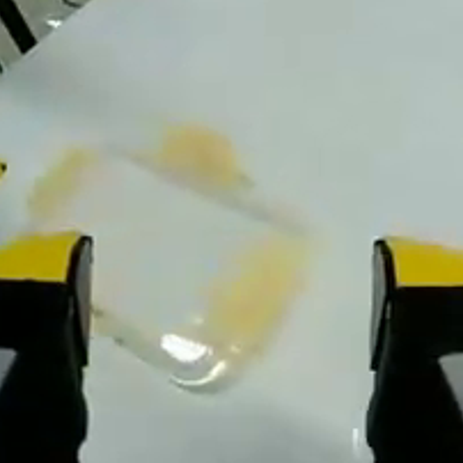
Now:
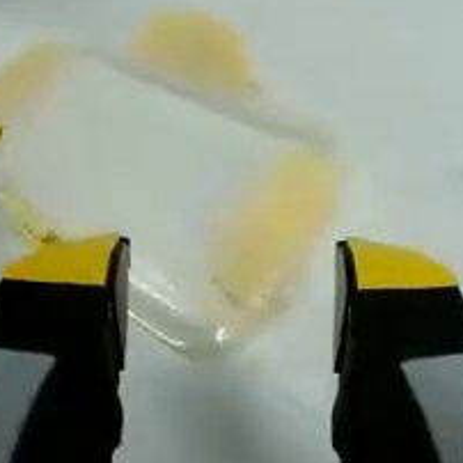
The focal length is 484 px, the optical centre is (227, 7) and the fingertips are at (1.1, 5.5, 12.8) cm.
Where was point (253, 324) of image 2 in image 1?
[240, 367]
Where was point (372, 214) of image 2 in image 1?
[338, 284]
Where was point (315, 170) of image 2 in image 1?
[294, 249]
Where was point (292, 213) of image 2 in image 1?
[273, 283]
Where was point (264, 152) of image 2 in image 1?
[255, 235]
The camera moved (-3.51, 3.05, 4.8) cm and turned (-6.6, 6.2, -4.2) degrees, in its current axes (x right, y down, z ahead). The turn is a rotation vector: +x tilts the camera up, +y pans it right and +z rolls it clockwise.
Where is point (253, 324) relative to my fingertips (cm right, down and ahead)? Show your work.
In image 1: (240, 367)
Lens distortion: too large to triangulate
Depth ≈ 14.4 cm
Right of the camera ≈ 0.9 cm
Down from the camera ≈ 11.2 cm
Offset = (right, down, depth) − fingertips = (0.9, 11.2, 14.4) − (1.1, 5.5, 12.8) = (-0.2, 5.7, 1.6) cm
Between the fingers? no
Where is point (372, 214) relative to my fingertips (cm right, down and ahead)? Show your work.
In image 1: (338, 284)
Lens distortion: large, but it has little effect on this depth
With the camera's turn undone = (338, 284) rotated by (6.6, -6.2, 4.2) degrees = (262, 215)
Parallax in x = 262 − 372 = -110 px
Pixels from centre = 262 − 227 = 35 px
Depth = (focal length × move right − pixels from centre × move ahead) / parallax = (484 × (-3.51) − 35 × 4.8) / (-110) = (-1698.84 − 168) / (-110) = -1866.84 / (-110) = 17.0 cm
Right of the camera ≈ 5.6 cm
Down from the camera ≈ 8.0 cm
Offset = (right, down, depth) − fingertips = (5.6, 8.0, 17.0) − (1.1, 5.5, 12.8) = (4.5, 2.5, 4.2) cm
Between the fingers? no
